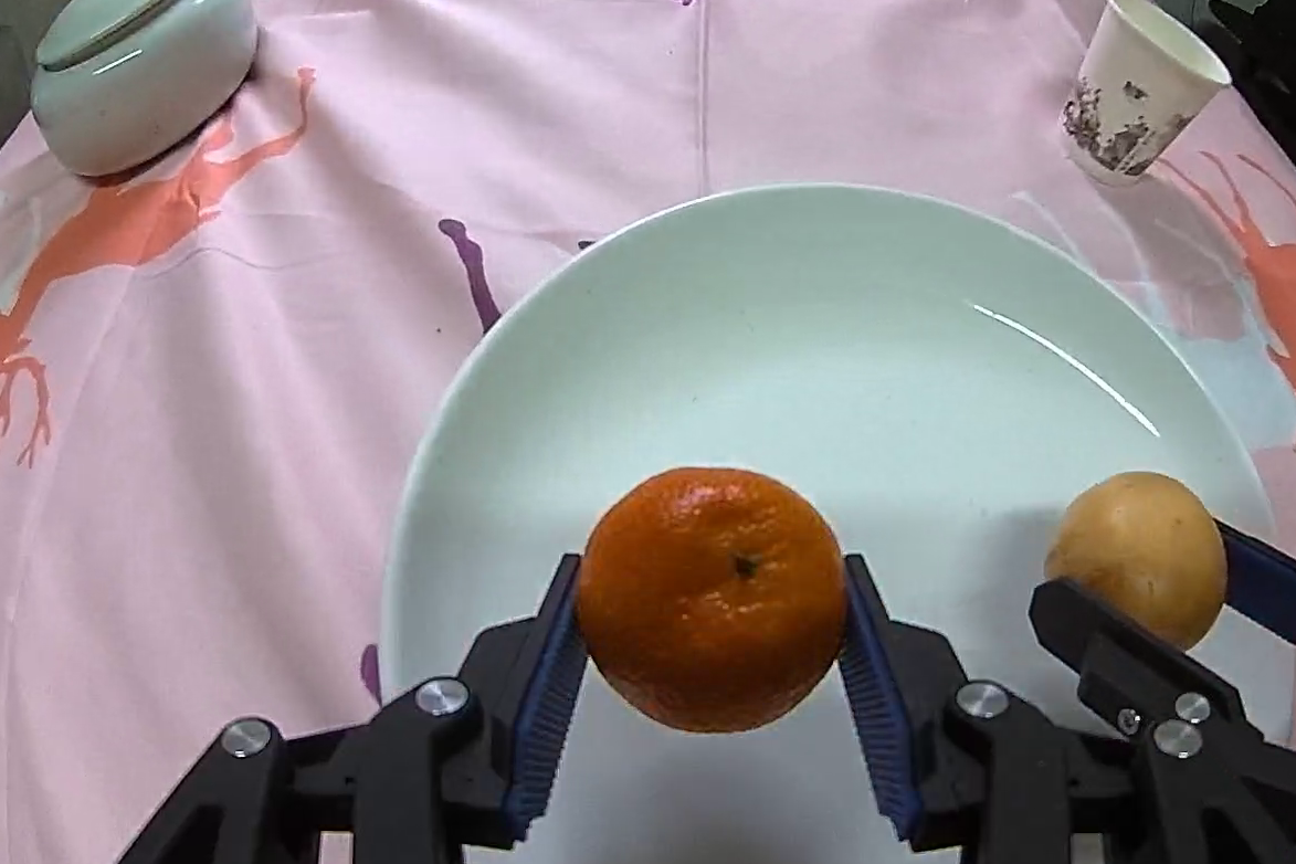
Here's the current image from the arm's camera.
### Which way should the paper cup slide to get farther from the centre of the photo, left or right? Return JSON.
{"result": "right"}

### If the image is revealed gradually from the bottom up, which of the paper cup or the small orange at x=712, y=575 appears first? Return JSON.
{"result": "the small orange"}

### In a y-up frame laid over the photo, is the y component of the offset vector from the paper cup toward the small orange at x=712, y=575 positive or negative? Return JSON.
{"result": "negative"}

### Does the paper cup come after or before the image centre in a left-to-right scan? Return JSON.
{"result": "after"}

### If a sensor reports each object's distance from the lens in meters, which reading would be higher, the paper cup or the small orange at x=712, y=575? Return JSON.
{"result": "the paper cup"}

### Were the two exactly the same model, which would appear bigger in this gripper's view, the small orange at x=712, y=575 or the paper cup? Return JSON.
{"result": "the small orange"}

